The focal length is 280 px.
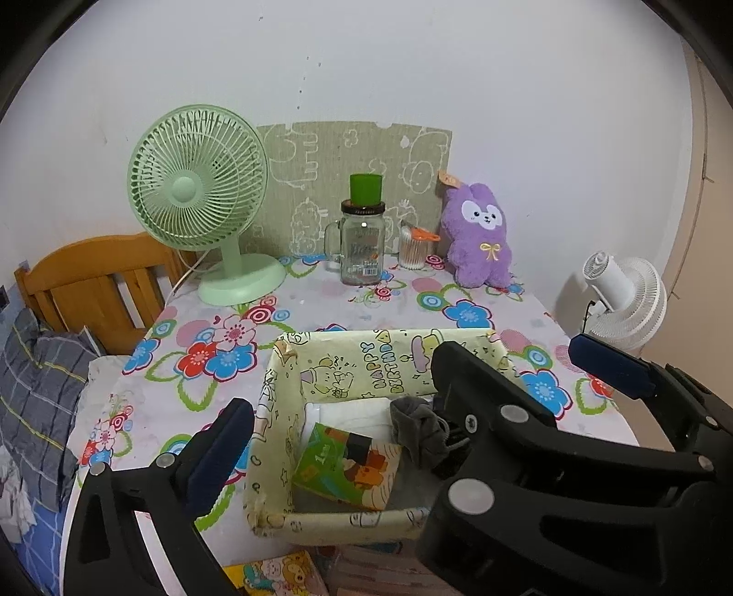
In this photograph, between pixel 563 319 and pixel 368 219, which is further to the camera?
pixel 563 319

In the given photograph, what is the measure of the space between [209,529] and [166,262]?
56.6cm

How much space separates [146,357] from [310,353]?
0.30 m

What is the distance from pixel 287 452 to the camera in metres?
0.19

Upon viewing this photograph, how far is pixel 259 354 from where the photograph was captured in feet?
1.14

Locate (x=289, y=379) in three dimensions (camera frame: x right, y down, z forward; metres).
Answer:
(-0.067, 0.049, 0.228)

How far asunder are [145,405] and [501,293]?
23.77 inches

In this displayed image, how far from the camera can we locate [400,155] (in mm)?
489

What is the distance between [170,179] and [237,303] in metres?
0.23

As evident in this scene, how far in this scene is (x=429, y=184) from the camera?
529mm

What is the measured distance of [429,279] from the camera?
523mm

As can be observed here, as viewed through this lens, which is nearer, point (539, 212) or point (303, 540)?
point (303, 540)

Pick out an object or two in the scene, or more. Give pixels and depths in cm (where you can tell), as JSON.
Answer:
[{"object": "pale yellow cartoon-print fabric box", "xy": [367, 367], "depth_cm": 24.9}, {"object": "floral tablecloth", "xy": [321, 312], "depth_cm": 42.6}, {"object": "green desk fan", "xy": [202, 202], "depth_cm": 29.3}, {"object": "white fan", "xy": [628, 298]}, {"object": "purple plush rabbit", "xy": [481, 234], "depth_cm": 47.7}, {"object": "cotton swab jar", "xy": [412, 248], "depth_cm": 52.6}]

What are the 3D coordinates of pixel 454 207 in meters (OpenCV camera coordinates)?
(0.164, -0.218, 0.496)

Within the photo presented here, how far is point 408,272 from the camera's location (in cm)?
53.9

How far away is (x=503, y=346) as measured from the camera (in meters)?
0.23

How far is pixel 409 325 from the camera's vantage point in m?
0.41

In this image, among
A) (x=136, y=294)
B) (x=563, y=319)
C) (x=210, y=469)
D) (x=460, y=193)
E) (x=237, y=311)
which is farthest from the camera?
(x=563, y=319)
